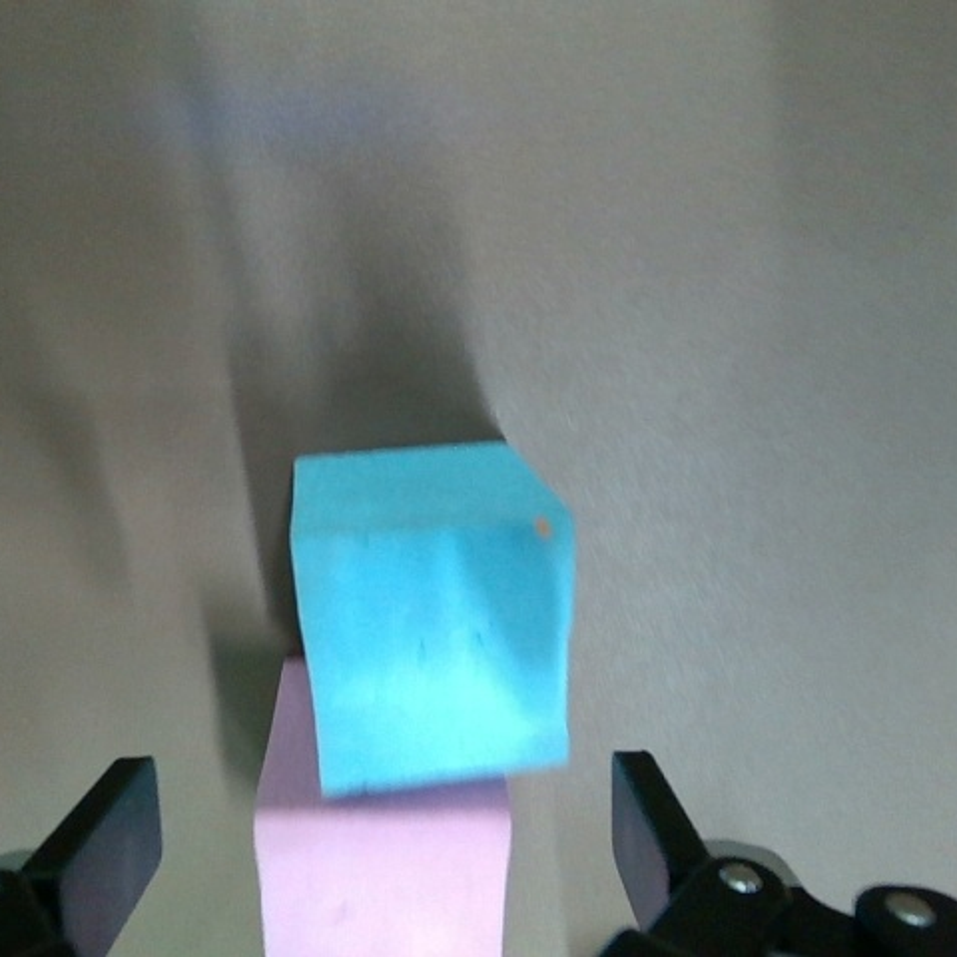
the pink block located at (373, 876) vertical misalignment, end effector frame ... Down 3.3 centimeters
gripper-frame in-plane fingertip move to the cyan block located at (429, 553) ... Right 0.9 centimeters, up 4.5 centimeters
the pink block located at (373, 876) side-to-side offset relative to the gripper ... Left 0.4 centimeters
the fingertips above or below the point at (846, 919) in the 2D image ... Above
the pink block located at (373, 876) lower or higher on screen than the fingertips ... Lower
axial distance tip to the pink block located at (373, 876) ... 1.1 centimeters
